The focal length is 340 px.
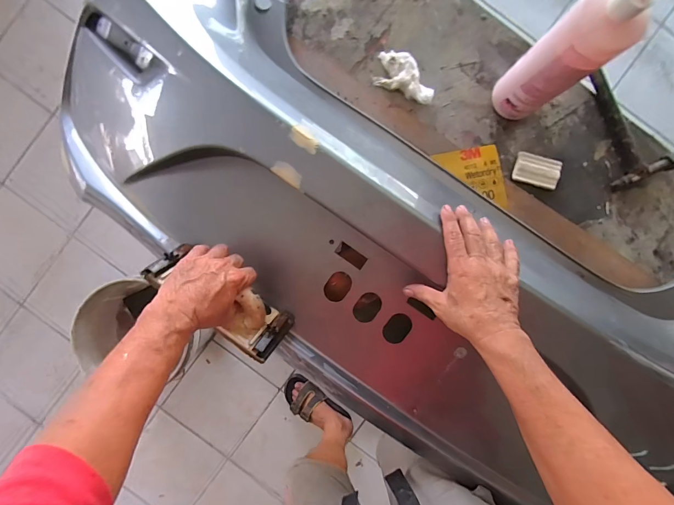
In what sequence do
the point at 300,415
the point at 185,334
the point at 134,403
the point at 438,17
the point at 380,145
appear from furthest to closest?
1. the point at 300,415
2. the point at 438,17
3. the point at 380,145
4. the point at 185,334
5. the point at 134,403

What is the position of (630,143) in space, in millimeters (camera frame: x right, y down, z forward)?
(493, -183, 579)

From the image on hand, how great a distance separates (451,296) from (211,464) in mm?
1175

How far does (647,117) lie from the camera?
1.219m

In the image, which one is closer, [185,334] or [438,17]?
[185,334]

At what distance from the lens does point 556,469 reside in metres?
0.320

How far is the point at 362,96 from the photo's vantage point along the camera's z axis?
59.1 cm

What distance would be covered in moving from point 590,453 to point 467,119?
1.643 feet

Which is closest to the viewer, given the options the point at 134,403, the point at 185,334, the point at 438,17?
the point at 134,403

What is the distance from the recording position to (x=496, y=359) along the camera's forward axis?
37.0cm

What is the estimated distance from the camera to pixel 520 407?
35.0cm

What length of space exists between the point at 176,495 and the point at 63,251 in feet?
3.027

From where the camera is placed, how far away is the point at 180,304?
40.3cm

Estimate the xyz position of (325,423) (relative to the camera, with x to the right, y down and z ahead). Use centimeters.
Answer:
(-3.5, 53.8, 108.5)

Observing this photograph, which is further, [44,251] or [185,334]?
[44,251]

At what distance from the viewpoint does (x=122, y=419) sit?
0.307 meters

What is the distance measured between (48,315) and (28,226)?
31.5 centimetres

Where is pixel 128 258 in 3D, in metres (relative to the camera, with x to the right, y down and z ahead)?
(-0.743, 0.021, 1.226)

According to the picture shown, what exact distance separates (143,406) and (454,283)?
360mm

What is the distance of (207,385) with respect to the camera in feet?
3.911

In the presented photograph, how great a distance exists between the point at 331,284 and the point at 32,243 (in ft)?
3.970

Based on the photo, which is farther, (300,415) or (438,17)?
(300,415)

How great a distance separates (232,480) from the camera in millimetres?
1198
